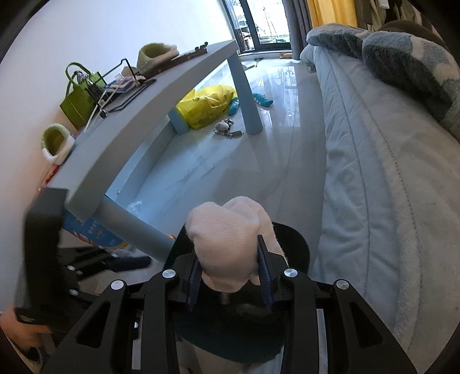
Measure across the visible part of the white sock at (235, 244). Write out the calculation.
Real span: about 4.9 cm
Opposite edges: (222, 205), (248, 280)
Apparent span = sqrt((248 - 222)^2 + (280 - 205)^2) = 79 px
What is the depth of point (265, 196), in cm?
61.8
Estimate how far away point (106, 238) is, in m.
0.541
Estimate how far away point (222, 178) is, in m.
0.720
